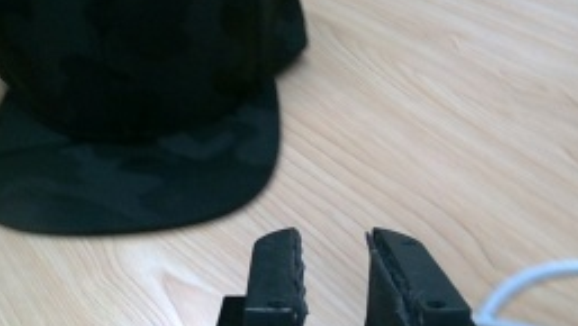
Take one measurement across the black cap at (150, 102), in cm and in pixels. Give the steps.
Physical span ≈ 18.0 cm
Edge pixels: (3, 102), (277, 102)
Span in the image = 277 - 3 = 274 px
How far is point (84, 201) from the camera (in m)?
0.263
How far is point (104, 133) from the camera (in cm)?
28.8
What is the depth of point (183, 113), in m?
0.290
